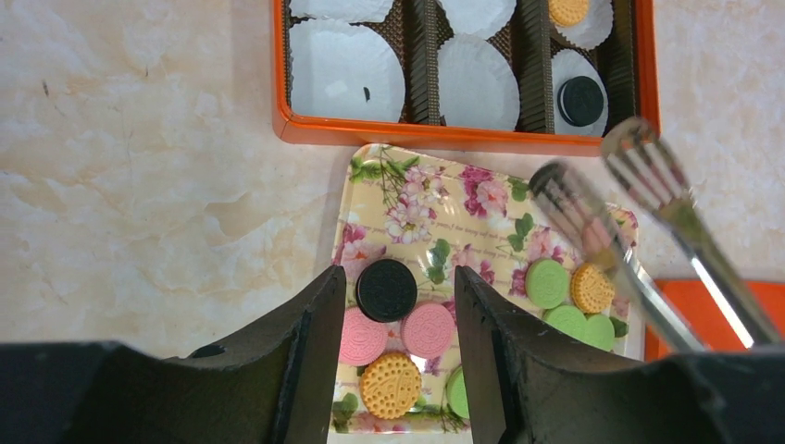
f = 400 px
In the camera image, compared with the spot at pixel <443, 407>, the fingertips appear higher.
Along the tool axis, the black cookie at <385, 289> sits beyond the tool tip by 72 mm.
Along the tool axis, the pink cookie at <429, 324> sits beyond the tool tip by 61 mm.
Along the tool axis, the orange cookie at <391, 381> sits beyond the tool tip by 21 mm.
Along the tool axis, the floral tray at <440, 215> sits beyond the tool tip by 136 mm.
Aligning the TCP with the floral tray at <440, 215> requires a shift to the right.
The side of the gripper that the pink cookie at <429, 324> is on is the right.
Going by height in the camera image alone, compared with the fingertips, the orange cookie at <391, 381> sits lower.
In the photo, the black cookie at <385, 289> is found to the left of the gripper.
